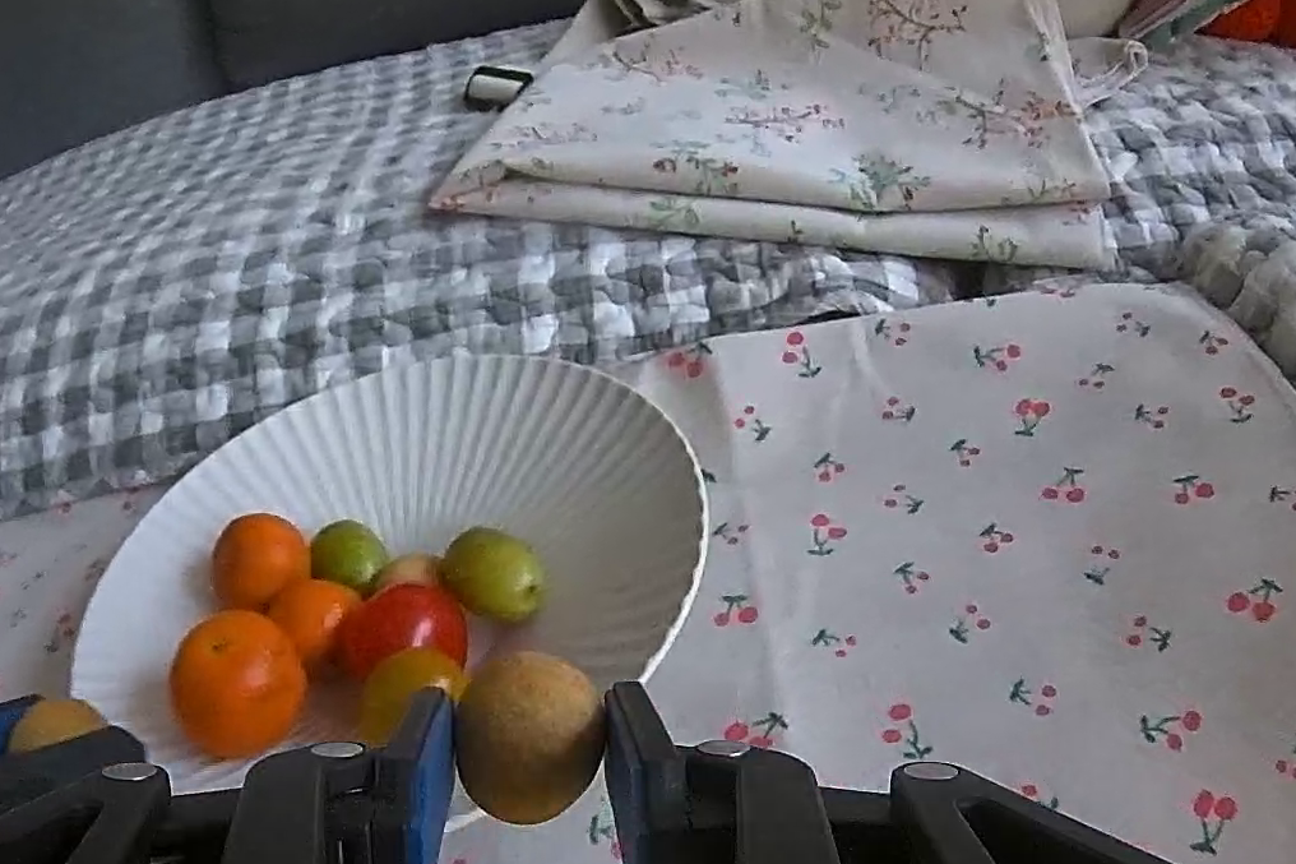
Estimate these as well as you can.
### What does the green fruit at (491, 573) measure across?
3.3 cm

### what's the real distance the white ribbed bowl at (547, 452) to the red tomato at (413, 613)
8.7 cm

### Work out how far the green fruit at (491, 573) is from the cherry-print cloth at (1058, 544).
17.9 cm

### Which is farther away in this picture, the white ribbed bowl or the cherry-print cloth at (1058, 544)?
the white ribbed bowl

